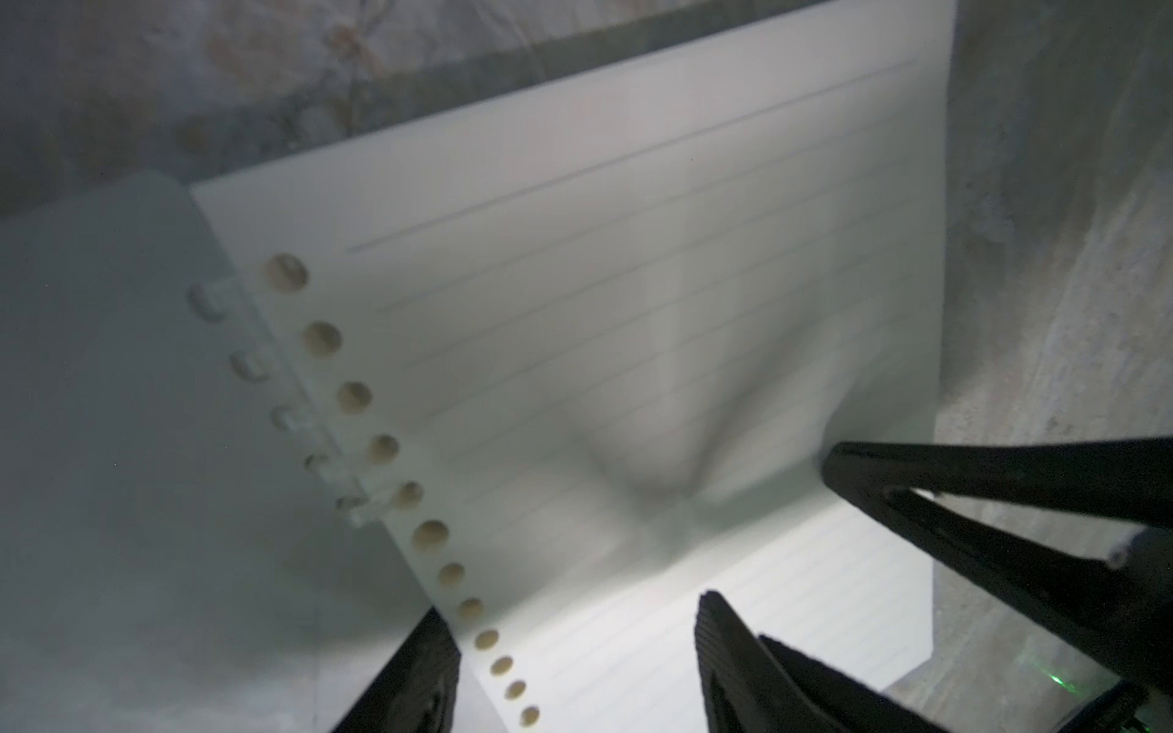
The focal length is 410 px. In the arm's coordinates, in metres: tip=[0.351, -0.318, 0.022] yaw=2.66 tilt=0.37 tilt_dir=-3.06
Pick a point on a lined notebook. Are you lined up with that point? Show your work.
Lined notebook: at (584, 296)
Spot straight below the gripper: (563, 562)
Gap right in the picture ~ 0.004 m
Gap up in the picture ~ 0.065 m
Picture right, in the arm's axes = (cos(yaw), sin(yaw)) = (cos(2.66), sin(2.66)) = (-0.886, 0.463)
Picture up, in the arm's axes = (-sin(yaw), cos(yaw)) = (-0.463, -0.886)
Move = gap right * picture right + gap up * picture up = 0.004 * (-0.886, 0.463) + 0.065 * (-0.463, -0.886) = (-0.034, -0.056) m
New position = tip + move = (0.351, -0.318) + (-0.034, -0.056) = (0.317, -0.374) m
Length of the move = sqrt((-0.034)**2 + (-0.056)**2) = 0.066 m
Lined up (within 0.02 m)? 0.066 >= 0.02, so no
